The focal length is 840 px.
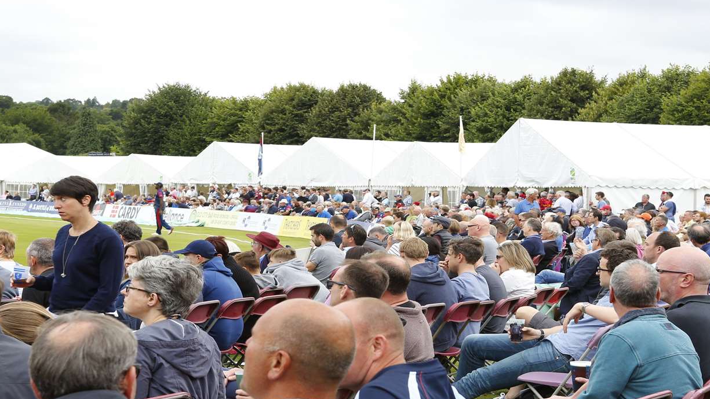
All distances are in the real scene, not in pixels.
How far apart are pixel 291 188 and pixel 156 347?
40407mm

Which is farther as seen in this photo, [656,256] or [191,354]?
[656,256]

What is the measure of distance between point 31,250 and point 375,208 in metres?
22.5

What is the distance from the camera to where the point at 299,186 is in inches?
1696

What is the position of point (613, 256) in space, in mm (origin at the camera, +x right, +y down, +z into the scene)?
(2024, 449, 6569)

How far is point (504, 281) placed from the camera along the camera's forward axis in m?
8.97

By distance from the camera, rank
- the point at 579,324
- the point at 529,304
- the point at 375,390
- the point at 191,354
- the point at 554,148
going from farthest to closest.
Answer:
the point at 554,148 → the point at 529,304 → the point at 579,324 → the point at 191,354 → the point at 375,390

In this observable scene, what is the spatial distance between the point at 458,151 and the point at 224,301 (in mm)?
34457

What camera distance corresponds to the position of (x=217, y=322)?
7.33 m

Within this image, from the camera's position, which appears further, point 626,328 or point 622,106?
point 622,106

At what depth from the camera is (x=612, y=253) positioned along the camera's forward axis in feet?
21.6

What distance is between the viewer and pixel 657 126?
3153 cm

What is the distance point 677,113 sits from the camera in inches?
2220

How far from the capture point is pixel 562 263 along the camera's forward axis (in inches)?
589

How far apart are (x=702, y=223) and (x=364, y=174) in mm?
29042

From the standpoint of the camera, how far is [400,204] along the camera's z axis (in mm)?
33105

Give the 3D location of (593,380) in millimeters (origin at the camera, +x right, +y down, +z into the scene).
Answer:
(1249, 948, 4401)

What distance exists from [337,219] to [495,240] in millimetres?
2433

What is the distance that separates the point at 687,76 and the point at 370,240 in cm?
5485

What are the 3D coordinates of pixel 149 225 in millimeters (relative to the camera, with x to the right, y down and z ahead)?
(-8819, 1121, 36346)

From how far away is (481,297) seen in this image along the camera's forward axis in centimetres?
808

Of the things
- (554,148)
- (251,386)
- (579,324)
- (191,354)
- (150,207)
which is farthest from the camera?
(150,207)

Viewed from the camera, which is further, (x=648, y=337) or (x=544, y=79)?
(x=544, y=79)
